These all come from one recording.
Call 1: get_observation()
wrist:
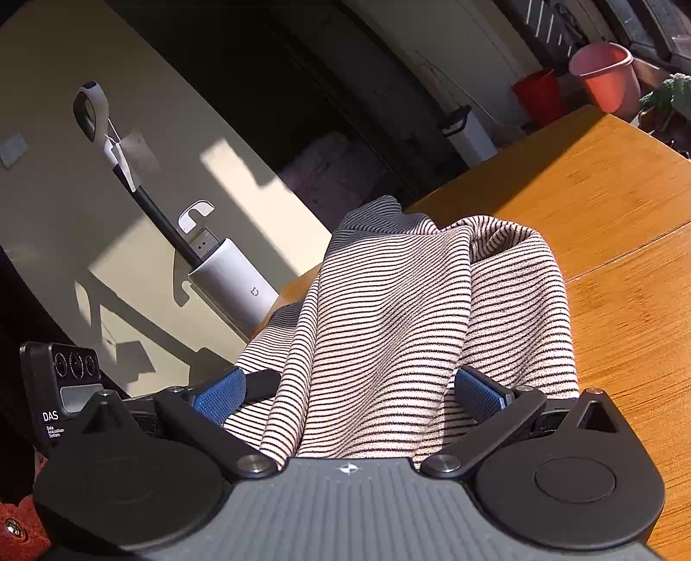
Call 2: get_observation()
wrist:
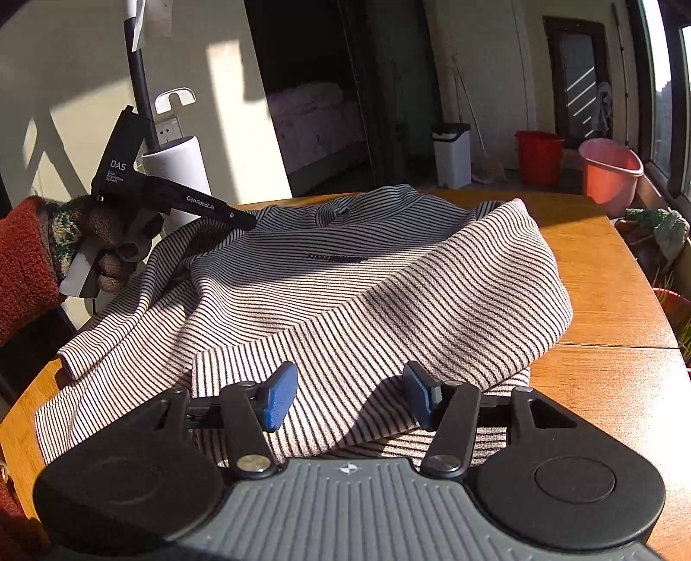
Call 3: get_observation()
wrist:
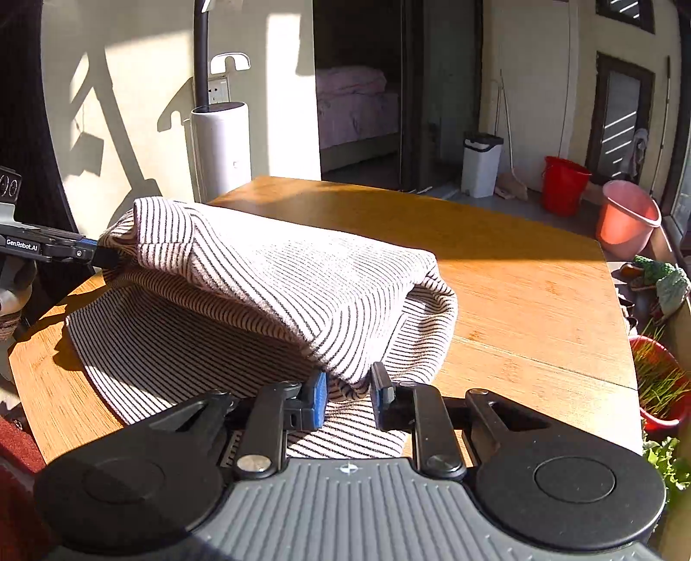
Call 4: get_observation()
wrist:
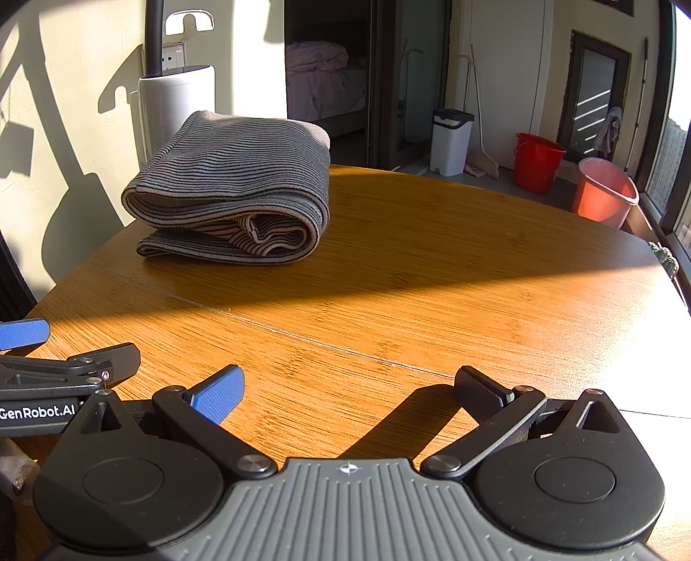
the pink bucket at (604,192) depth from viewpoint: 47.1 in.
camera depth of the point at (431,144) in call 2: 80.0 in.
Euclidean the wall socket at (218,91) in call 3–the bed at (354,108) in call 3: 56.6 in.
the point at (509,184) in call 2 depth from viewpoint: 67.8 in.
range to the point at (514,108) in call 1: 65.3 in.
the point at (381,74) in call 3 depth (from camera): 71.5 in.
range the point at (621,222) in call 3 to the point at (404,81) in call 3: 53.0 in.
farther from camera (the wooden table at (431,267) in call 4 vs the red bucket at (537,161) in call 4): The red bucket.
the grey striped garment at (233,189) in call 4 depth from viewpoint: 9.1 in.
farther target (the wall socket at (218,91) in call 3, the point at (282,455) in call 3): The wall socket at (218,91) in call 3.
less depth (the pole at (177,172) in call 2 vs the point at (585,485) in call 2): The point at (585,485) in call 2.
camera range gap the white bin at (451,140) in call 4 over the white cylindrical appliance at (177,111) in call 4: 50.8 in.
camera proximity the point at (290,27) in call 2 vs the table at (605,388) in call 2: The table at (605,388) in call 2.
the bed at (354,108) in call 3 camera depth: 71.4 in.
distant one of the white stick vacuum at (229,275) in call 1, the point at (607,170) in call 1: The white stick vacuum at (229,275) in call 1.
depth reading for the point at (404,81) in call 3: 53.2 in.
